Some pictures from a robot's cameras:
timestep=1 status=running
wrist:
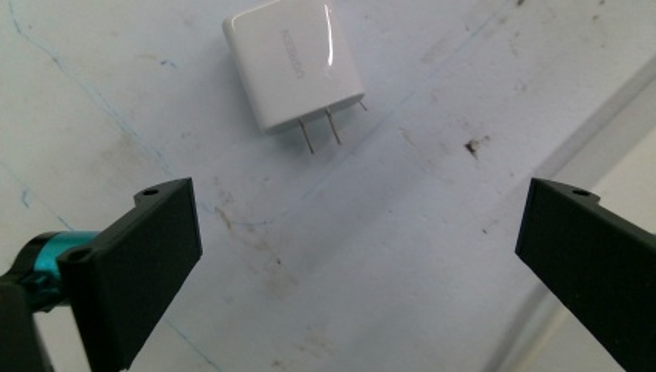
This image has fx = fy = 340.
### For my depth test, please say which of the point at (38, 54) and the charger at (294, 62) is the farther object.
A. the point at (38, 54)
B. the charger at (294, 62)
A. the point at (38, 54)

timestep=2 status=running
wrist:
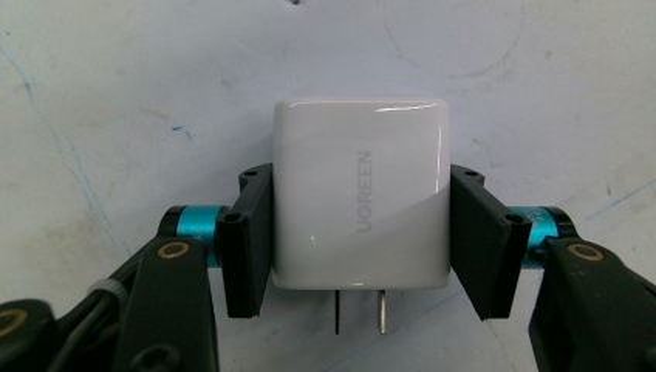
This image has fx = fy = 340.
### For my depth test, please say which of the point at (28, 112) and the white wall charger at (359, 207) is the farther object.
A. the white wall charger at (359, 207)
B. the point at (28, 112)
B. the point at (28, 112)

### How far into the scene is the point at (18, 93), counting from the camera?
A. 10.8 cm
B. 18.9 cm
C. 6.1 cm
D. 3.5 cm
A. 10.8 cm

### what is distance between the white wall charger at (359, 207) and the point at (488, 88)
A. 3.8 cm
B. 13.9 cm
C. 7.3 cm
C. 7.3 cm

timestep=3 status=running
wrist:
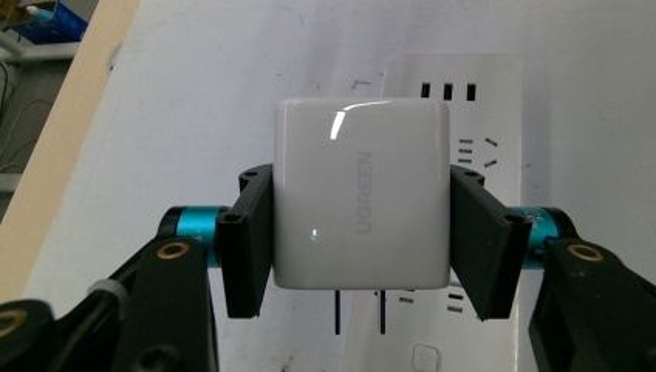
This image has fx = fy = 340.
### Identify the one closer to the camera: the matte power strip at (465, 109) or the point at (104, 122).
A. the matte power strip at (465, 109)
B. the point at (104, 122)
A. the matte power strip at (465, 109)

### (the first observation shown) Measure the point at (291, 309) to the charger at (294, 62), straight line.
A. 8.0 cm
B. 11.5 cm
B. 11.5 cm

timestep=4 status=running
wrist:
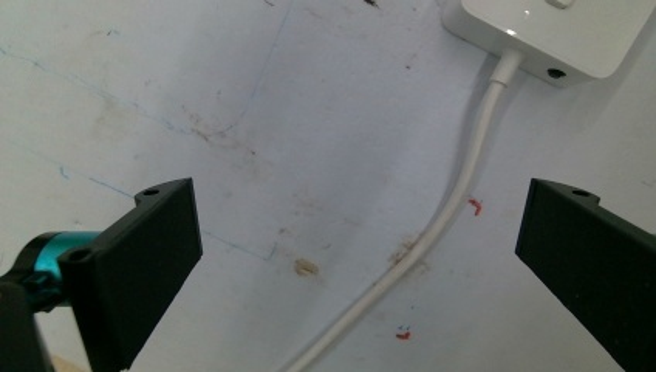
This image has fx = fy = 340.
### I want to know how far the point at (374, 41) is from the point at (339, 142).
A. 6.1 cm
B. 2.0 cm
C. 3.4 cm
A. 6.1 cm

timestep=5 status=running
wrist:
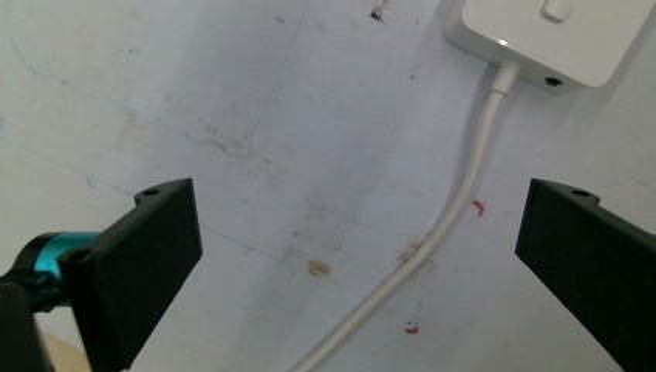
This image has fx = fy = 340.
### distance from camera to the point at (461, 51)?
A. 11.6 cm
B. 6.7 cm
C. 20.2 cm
C. 20.2 cm

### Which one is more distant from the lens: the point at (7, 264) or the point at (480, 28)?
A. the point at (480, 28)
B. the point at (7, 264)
B. the point at (7, 264)

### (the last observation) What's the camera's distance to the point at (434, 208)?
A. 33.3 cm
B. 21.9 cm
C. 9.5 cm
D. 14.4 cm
B. 21.9 cm

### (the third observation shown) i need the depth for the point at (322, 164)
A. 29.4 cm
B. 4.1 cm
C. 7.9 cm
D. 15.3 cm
C. 7.9 cm

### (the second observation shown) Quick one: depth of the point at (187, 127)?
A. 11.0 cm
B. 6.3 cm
A. 11.0 cm

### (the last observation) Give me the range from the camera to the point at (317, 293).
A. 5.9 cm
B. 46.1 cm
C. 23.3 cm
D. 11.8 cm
C. 23.3 cm

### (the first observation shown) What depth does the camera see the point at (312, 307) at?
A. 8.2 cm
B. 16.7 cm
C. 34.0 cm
B. 16.7 cm

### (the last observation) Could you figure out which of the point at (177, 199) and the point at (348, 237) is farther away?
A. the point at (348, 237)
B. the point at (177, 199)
A. the point at (348, 237)

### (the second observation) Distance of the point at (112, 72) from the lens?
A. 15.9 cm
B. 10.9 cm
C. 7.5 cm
B. 10.9 cm

